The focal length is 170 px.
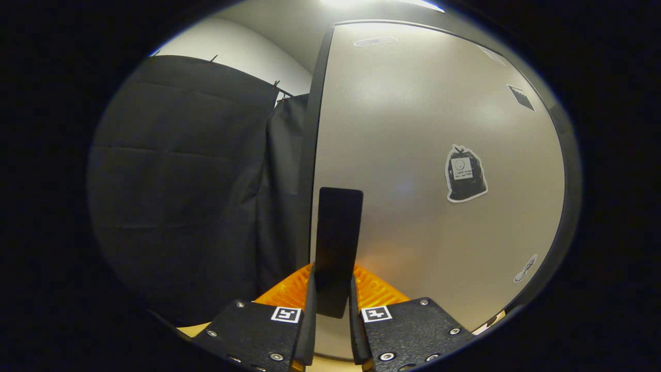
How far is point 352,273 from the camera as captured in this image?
0.11m

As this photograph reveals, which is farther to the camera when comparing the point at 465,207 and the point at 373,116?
the point at 373,116

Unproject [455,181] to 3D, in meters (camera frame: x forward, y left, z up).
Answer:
(0.114, -0.107, 0.008)

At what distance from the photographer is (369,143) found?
14.1cm

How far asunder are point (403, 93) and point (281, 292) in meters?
0.22

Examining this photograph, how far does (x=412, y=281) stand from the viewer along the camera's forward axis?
0.13 metres

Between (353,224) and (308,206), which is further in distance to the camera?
(308,206)

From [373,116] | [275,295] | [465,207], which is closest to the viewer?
[275,295]

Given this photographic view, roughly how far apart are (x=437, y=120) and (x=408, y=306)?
6.49 inches

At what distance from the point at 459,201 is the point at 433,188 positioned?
3.0 centimetres

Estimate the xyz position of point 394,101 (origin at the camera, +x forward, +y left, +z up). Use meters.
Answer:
(0.130, -0.061, 0.098)

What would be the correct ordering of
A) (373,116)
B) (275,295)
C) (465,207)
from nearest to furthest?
(275,295) → (465,207) → (373,116)

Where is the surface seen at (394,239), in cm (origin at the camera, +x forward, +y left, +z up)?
(13.4, -5.7, -5.0)

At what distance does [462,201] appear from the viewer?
11.1cm

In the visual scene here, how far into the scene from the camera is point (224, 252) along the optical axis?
1.936ft

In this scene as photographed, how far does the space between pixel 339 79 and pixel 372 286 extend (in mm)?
227

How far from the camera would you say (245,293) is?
0.60m

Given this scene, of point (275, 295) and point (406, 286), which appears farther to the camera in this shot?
point (406, 286)

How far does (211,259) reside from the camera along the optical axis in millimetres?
536

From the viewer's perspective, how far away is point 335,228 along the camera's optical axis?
114 millimetres

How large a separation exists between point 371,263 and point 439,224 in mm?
75

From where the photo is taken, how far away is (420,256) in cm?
12.5
